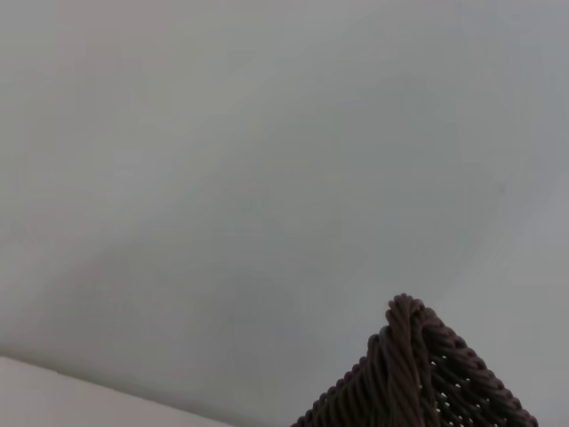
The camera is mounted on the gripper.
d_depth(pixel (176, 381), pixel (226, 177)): 76mm
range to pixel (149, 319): 398mm
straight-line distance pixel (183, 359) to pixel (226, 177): 160mm
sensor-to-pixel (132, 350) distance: 406mm
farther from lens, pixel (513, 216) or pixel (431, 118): pixel (513, 216)
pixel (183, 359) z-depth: 429mm
